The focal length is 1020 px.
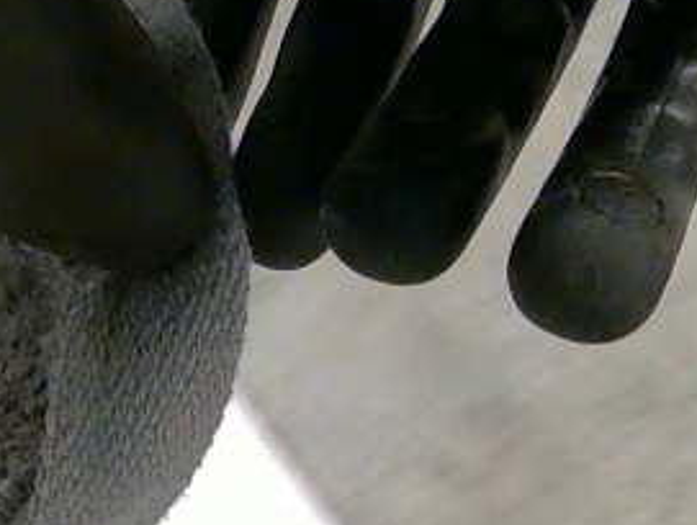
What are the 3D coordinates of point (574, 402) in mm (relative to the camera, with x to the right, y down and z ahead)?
(160, 101, 732)

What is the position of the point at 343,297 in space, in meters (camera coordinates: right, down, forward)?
(-0.005, 0.027, 0.774)

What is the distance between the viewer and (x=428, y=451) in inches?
30.29

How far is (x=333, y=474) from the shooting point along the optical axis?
31.32 inches

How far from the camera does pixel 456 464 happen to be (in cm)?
76.4

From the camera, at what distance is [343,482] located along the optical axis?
794 millimetres

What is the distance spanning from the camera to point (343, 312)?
77.6 cm

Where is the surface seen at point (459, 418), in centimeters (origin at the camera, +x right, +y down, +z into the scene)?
(8.1, 11.7, 75.8)

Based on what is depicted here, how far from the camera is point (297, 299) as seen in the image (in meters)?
0.786

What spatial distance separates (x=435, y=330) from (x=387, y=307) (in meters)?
0.040

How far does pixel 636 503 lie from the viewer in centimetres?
72.7

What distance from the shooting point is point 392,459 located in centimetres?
77.9

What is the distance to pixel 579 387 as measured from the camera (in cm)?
72.9
